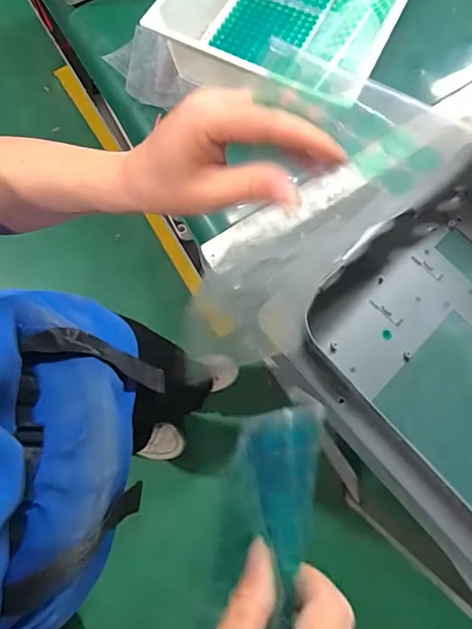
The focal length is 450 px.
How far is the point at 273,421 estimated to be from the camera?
125.4 cm

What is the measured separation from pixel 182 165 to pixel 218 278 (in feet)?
3.297

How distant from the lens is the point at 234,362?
4.082 feet

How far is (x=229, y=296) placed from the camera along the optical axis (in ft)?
3.992

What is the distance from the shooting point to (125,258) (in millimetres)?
1527

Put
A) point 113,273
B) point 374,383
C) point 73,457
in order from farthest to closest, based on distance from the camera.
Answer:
point 113,273 → point 374,383 → point 73,457

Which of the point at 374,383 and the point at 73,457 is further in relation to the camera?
the point at 374,383

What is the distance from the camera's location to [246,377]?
1.245m

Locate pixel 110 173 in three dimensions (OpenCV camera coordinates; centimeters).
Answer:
(-7.0, -8.1, 23.7)

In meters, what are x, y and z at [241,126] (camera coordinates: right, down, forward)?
(0.002, -0.090, 0.195)

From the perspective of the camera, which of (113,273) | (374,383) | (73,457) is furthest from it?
(113,273)

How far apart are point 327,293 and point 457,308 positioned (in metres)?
0.156

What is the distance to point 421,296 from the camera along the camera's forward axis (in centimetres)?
56.6

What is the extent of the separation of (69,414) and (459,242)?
1.591ft

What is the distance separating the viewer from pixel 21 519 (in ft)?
1.280

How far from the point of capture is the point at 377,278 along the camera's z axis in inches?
22.10

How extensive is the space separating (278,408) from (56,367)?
2.856ft

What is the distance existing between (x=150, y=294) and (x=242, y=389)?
1.677 ft

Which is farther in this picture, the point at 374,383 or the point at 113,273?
the point at 113,273

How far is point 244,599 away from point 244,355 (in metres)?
0.999

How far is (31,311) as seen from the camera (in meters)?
0.454

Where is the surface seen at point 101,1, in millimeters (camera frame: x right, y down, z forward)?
(-220, -508, 619)
